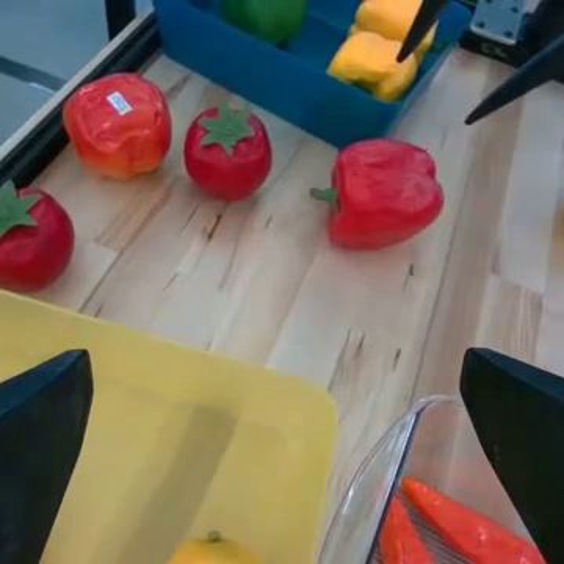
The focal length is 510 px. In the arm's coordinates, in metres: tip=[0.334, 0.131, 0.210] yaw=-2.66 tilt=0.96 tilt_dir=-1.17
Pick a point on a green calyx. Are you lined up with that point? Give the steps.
Green calyx: at (0, 209)
Spot straight below the gripper: (210, 535)
Error right in the picture ≈ -0.137 m
Error up in the picture ≈ 0.168 m
Picture right, in the arm's axes = (cos(yaw), sin(yaw)) = (cos(-2.66), sin(-2.66)) = (-0.886, -0.463)
Picture up, in the arm's axes = (-sin(yaw), cos(yaw)) = (0.463, -0.886)
Move = error right * picture right + error up * picture up = -0.137 * (-0.886, -0.463) + 0.168 * (0.463, -0.886) = (0.199, -0.085) m
New position = tip + move = (0.334, 0.131) + (0.199, -0.085) = (0.533, 0.046) m
Distance to move = sqrt(0.199^2 + (-0.085)^2) = 0.216 m
Lined up (within 0.02 m)? 0.216 >= 0.02, so no
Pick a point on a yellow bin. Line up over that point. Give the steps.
Yellow bin: at (206, 456)
Spot straight below the gripper: (210, 535)
Error right in the picture ≈ -0.004 m
Error up in the picture ≈ 0.044 m
Picture right, in the arm's axes = (cos(yaw), sin(yaw)) = (cos(-2.66), sin(-2.66)) = (-0.886, -0.463)
Picture up, in the arm's axes = (-sin(yaw), cos(yaw)) = (0.463, -0.886)
Move = error right * picture right + error up * picture up = -0.004 * (-0.886, -0.463) + 0.044 * (0.463, -0.886) = (0.024, -0.037) m
New position = tip + move = (0.334, 0.131) + (0.024, -0.037) = (0.358, 0.094) m
Distance to move = sqrt(0.024^2 + (-0.037)^2) = 0.044 m
Lined up before moving (within 0.02 m)? 0.044 >= 0.02, so no
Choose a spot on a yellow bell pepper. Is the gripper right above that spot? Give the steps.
Yellow bell pepper: at (362, 65)
Spot straight below the gripper: (210, 535)
Error right in the picture ≈ 0.112 m
Error up in the picture ≈ 0.339 m
Picture right, in the arm's axes = (cos(yaw), sin(yaw)) = (cos(-2.66), sin(-2.66)) = (-0.886, -0.463)
Picture up, in the arm's axes = (-sin(yaw), cos(yaw)) = (0.463, -0.886)
Move = error right * picture right + error up * picture up = 0.112 * (-0.886, -0.463) + 0.339 * (0.463, -0.886) = (0.058, -0.352) m
New position = tip + move = (0.334, 0.131) + (0.058, -0.352) = (0.392, -0.221) m
Distance to move = sqrt(0.058^2 + (-0.352)^2) = 0.357 m
Lined up (within 0.02 m)? 0.357 >= 0.02, so no
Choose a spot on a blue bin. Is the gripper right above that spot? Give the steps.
Blue bin: at (279, 77)
Spot straight below the gripper: (210, 535)
Error right in the picture ≈ 0.047 m
Error up in the picture ≈ 0.342 m
Picture right, in the arm's axes = (cos(yaw), sin(yaw)) = (cos(-2.66), sin(-2.66)) = (-0.886, -0.463)
Picture up, in the arm's axes = (-sin(yaw), cos(yaw)) = (0.463, -0.886)
Move = error right * picture right + error up * picture up = 0.047 * (-0.886, -0.463) + 0.342 * (0.463, -0.886) = (0.117, -0.325) m
New position = tip + move = (0.334, 0.131) + (0.117, -0.325) = (0.451, -0.194) m
Distance to move = sqrt(0.117^2 + (-0.325)^2) = 0.345 m
Lined up (within 0.02 m)? 0.345 >= 0.02, so no
